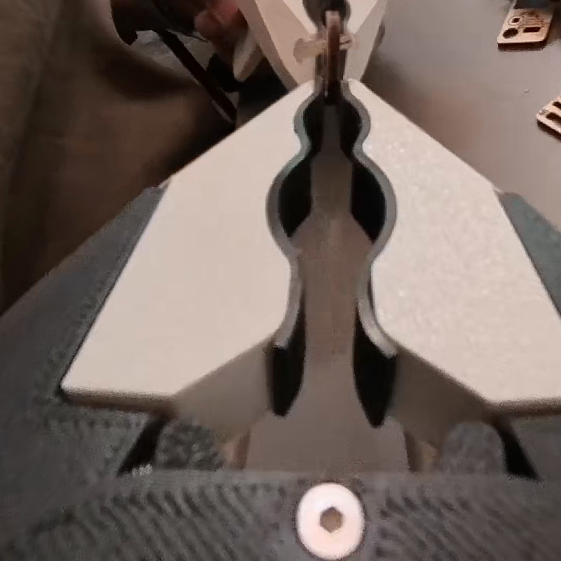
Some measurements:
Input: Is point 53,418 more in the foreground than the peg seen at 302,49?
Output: Yes
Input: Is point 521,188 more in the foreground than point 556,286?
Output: No
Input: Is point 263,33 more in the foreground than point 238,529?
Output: No
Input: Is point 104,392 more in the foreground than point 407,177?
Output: Yes
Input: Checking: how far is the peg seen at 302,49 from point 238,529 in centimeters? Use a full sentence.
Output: The direct distance between the peg seen at 302,49 and point 238,529 works out to 15.2 centimeters.
